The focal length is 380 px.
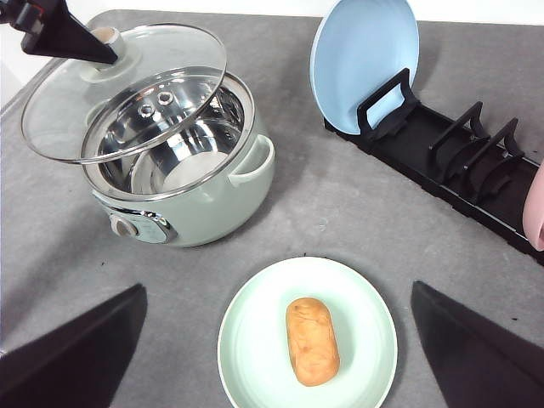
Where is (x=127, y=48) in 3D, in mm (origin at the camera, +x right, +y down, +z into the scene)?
(-204, -208, 518)

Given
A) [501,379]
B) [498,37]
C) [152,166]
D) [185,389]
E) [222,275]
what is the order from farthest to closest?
[498,37] > [152,166] > [222,275] > [185,389] > [501,379]

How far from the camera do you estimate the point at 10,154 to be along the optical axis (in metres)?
0.751

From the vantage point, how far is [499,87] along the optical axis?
0.608m

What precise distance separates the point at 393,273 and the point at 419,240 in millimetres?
58

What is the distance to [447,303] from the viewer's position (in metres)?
0.109

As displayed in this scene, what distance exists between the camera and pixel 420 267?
47.4 cm

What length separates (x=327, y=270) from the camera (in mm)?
476

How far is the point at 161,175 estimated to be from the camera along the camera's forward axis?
1.979 feet

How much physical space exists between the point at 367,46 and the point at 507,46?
0.926 ft

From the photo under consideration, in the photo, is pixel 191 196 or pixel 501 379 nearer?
pixel 501 379

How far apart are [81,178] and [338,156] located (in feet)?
1.467

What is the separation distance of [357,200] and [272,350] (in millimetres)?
233

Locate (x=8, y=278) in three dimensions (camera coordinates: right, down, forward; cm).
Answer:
(-41.2, 11.5, 58.6)

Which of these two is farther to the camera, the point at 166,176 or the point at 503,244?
the point at 166,176

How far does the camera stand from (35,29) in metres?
0.383

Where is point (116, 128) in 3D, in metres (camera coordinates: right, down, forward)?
(-0.230, -0.105, 0.544)

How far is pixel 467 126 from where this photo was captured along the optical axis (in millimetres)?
563

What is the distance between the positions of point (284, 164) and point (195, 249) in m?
0.188

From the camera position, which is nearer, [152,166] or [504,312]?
[504,312]

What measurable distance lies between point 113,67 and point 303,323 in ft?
1.339

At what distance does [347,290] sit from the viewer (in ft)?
1.521

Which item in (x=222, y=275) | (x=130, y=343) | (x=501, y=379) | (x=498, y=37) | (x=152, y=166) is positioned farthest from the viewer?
(x=498, y=37)
